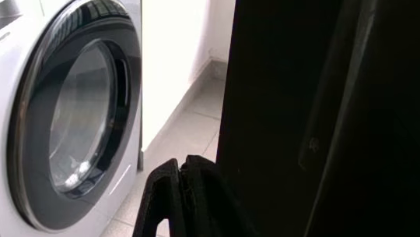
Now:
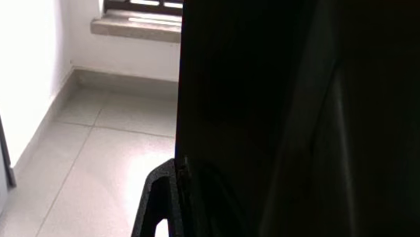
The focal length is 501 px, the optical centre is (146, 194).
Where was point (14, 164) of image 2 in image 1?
[145, 147]
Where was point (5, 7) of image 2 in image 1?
out of view
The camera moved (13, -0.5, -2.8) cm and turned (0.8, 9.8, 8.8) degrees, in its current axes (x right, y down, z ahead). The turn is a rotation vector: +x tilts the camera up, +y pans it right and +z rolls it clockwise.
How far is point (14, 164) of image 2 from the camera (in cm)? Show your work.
Same point in image 1: (145, 147)
Lens distortion: small
Corrected for the turn = (145, 147) rotated by (-0.8, -9.8, -8.8) degrees = (52, 161)
Disparity in x = 52 - 14 = 38 px
Pixels from centre = 52 - 146 = -94 px
Depth = (focal length · move right - pixels from centre · move ahead) / disparity = (501 · 13 - (-94) · (-2.8)) / 38 = (6513 - 263.2) / 38 = 6249.8 / 38 = 164.5 cm
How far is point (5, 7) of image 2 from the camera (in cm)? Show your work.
Same point in image 1: out of view, so can't triangulate
Depth by eye ≈ 138.9 cm
